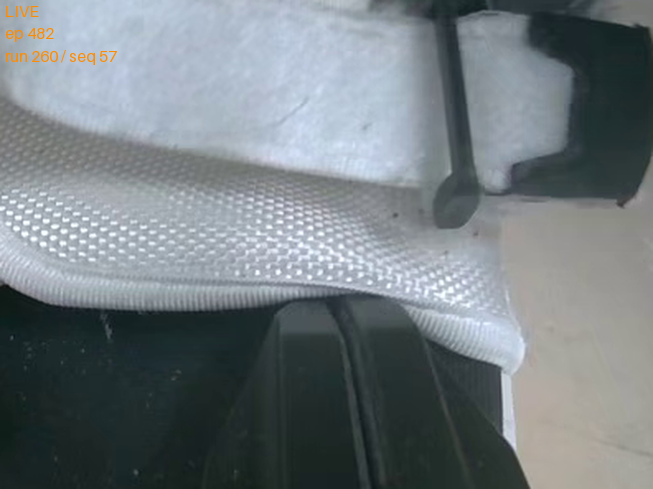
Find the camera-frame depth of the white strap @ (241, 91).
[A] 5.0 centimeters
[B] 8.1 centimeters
[B]
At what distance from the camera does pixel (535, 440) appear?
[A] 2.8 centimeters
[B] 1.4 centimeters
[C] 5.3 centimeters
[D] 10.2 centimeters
[D]
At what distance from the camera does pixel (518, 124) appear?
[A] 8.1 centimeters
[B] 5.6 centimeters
[A]
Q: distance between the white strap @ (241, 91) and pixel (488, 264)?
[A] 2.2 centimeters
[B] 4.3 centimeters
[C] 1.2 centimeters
[B]
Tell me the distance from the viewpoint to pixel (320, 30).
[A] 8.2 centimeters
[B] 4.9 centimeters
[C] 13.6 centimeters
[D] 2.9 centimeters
[A]
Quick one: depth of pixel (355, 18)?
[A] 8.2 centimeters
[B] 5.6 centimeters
[A]
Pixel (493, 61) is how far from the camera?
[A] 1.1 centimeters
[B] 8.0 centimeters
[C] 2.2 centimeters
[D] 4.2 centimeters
[B]
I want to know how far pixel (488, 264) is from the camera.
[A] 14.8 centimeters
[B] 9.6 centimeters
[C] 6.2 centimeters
[B]
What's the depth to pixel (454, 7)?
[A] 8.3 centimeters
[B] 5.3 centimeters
[A]
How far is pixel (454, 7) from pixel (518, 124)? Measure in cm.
1.7 centimeters
